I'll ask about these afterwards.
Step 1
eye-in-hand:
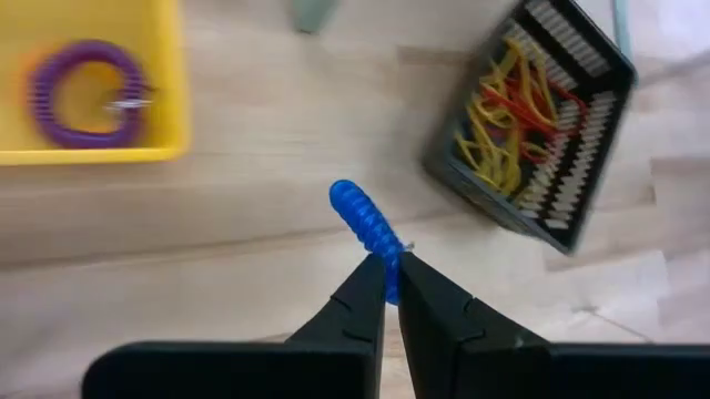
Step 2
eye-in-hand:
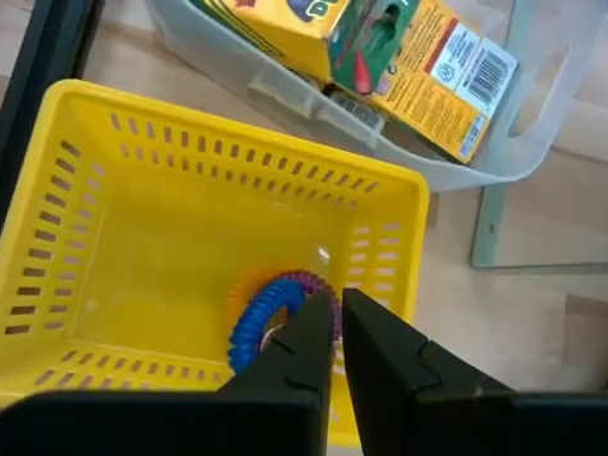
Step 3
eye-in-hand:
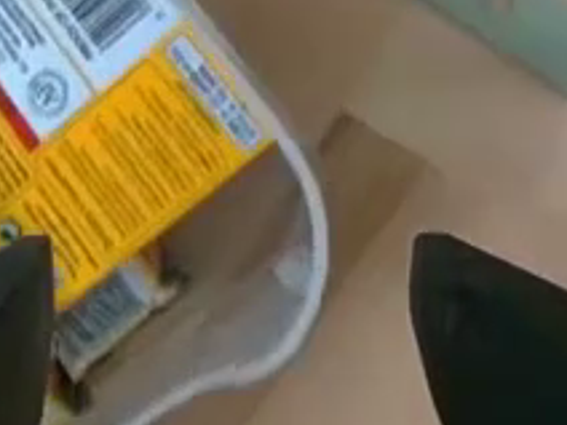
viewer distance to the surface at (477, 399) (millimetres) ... 95
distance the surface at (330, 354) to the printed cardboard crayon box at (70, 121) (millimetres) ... 83
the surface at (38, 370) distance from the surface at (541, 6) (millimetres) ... 143
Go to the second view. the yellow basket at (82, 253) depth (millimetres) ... 187
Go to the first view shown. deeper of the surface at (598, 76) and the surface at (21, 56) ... surface at (598, 76)
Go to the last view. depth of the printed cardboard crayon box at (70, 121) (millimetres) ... 175
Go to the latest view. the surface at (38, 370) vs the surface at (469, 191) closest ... surface at (38, 370)
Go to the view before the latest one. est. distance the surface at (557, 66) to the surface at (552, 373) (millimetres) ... 199
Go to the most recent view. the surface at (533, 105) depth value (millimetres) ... 197
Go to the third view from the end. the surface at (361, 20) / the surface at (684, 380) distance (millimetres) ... 246
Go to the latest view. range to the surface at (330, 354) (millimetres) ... 211
